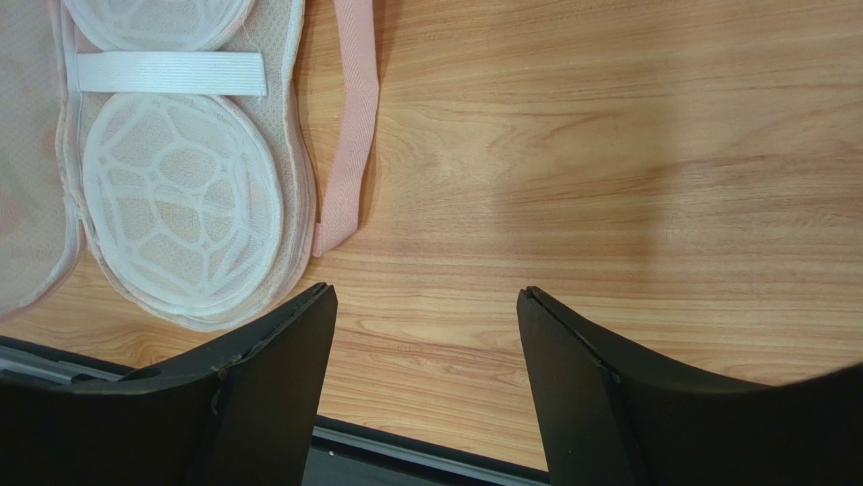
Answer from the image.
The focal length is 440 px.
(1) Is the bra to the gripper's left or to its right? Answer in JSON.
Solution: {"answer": "left"}
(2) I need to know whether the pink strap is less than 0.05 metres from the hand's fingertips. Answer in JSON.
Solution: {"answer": false}
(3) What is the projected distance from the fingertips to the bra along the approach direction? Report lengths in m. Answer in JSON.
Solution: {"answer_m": 0.156}
